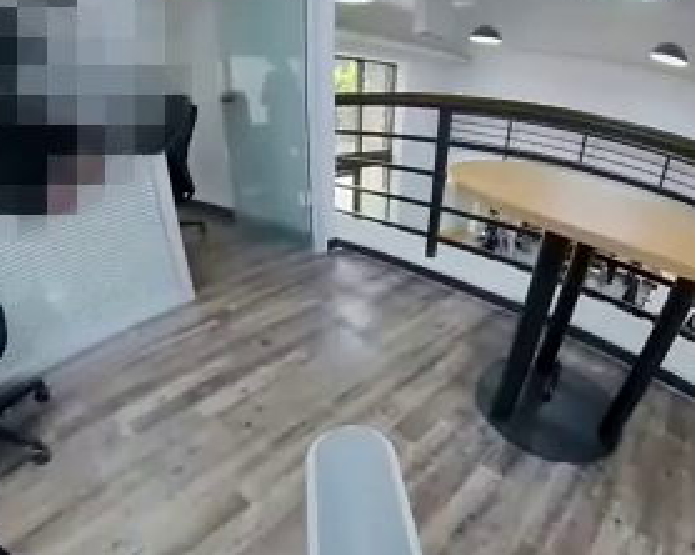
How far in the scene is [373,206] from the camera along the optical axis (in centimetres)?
300.7

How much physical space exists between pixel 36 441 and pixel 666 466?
2186 millimetres

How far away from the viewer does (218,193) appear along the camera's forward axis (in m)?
3.290

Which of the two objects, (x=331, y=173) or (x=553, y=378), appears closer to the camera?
(x=553, y=378)

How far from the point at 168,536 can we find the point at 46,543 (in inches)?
15.85

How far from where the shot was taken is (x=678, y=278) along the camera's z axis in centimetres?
82.1

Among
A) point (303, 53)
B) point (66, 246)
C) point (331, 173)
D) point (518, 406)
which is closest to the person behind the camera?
point (518, 406)

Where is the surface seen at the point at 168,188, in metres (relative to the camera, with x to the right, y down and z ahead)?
(-0.843, -0.451, 1.803)

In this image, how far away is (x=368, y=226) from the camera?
8.701ft

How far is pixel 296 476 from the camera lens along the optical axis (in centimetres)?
98.0

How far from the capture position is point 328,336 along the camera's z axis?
5.447 ft

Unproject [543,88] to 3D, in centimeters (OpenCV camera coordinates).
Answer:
(316.2, -334.9, 600.0)

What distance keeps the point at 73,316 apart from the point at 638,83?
733.1 cm

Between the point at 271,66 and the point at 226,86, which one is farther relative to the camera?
the point at 226,86

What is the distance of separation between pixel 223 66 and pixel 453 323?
91.40 inches

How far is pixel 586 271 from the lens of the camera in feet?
3.950

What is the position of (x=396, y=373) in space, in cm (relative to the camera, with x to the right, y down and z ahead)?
(18.6, 36.2, 140.6)

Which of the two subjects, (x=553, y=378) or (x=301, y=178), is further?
(x=301, y=178)

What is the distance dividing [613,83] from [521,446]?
6622mm

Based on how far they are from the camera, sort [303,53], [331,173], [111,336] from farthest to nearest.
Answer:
[331,173], [303,53], [111,336]

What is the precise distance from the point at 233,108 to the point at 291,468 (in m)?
2.495

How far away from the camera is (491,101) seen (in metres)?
1.767

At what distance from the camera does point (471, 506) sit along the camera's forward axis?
2.813 feet
